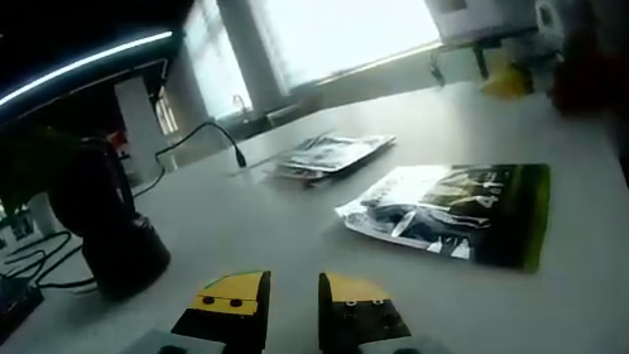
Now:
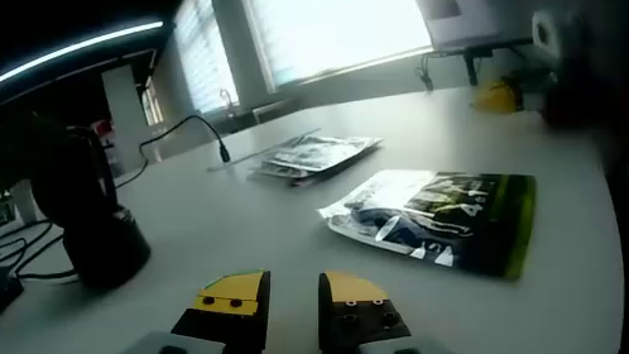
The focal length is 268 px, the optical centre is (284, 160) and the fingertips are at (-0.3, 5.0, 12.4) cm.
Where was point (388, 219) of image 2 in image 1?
[404, 215]
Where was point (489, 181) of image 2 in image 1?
[504, 172]
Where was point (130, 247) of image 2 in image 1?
[149, 254]
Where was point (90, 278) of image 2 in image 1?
[109, 286]
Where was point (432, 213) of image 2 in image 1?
[448, 206]
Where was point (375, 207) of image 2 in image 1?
[391, 204]
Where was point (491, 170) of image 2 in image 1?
[505, 160]
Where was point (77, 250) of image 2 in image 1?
[96, 259]
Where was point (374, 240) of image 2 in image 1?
[390, 237]
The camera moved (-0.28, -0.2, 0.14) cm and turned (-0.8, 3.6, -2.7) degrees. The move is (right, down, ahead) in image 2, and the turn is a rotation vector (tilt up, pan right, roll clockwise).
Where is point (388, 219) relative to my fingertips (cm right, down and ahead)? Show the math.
Match in image 1: (404, 215)
Lens distortion: small
With the camera's turn undone = (404, 215) rotated by (0.8, -3.6, 2.7) degrees = (381, 215)
Shift in x = 381 − 388 = -7 px, too small to triangulate
Depth by eye ≈ 19.1 cm
Right of the camera ≈ 8.0 cm
Down from the camera ≈ 4.5 cm
Offset = (right, down, depth) − fingertips = (8.0, 4.5, 19.1) − (-0.3, 5.0, 12.4) = (8.3, -0.5, 6.7) cm
Between the fingers? no
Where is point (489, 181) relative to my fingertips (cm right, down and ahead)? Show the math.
Match in image 1: (504, 172)
Lens distortion: too large to triangulate
Depth by eye ≈ 18.0 cm
Right of the camera ≈ 17.6 cm
Down from the camera ≈ 1.8 cm
Offset = (right, down, depth) − fingertips = (17.6, 1.8, 18.0) − (-0.3, 5.0, 12.4) = (17.9, -3.2, 5.6) cm
Between the fingers? no
